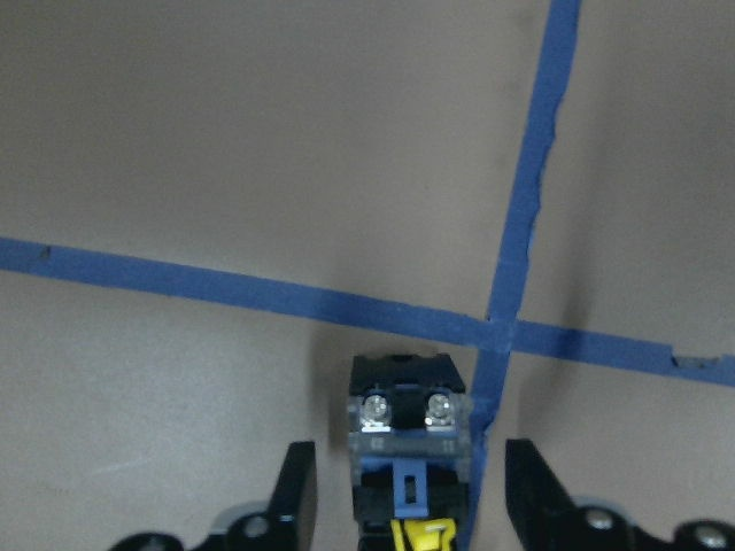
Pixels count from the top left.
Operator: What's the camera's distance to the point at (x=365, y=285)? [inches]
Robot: 6.3 inches
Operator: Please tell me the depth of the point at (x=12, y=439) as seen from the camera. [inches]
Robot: 6.5 inches
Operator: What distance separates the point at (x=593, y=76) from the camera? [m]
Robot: 0.154 metres
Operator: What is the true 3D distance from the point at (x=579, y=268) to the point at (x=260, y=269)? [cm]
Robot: 9.6 centimetres
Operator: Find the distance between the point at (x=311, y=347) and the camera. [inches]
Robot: 6.4 inches
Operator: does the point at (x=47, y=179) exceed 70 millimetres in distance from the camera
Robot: Yep
